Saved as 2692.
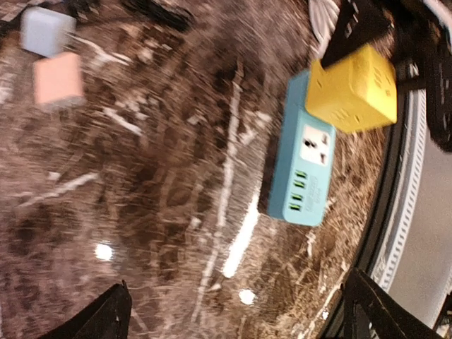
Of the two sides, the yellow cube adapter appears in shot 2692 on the right.
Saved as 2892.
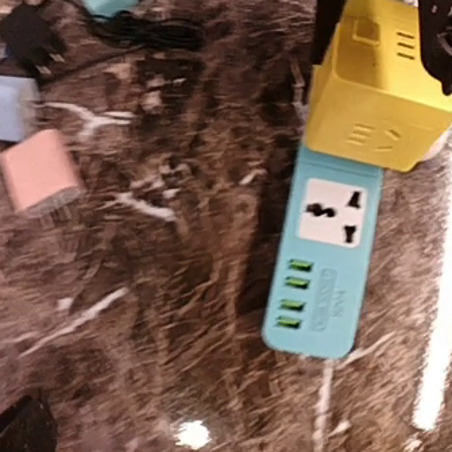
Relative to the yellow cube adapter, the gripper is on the left.
